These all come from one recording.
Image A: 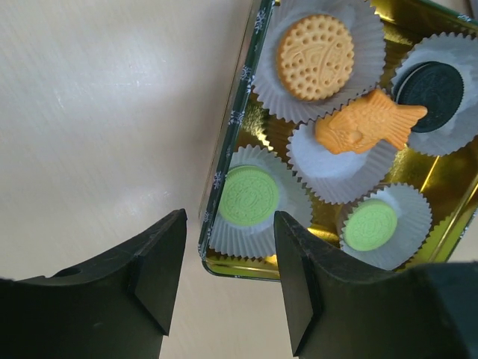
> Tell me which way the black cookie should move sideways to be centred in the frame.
left
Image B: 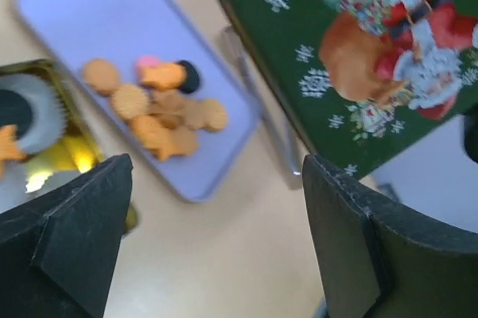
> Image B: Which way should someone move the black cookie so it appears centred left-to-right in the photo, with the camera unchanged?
right
